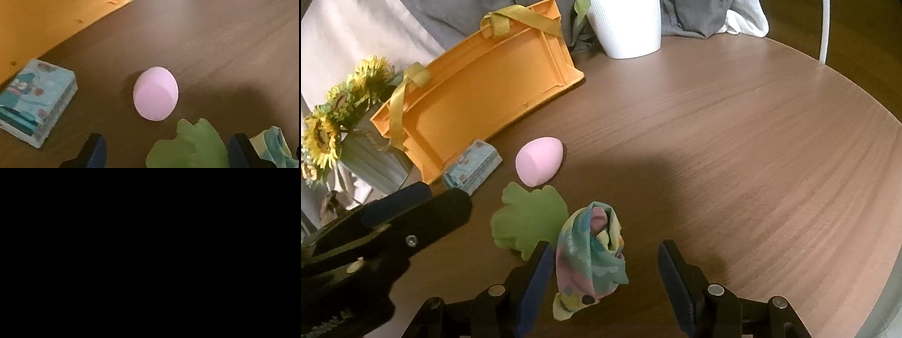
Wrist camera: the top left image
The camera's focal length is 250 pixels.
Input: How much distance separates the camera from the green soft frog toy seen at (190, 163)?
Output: The depth is 148 mm.
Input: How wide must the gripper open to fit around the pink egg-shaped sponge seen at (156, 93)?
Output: 36 mm or so.
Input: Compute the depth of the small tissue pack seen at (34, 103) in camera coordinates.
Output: Somewhere near 174 mm.
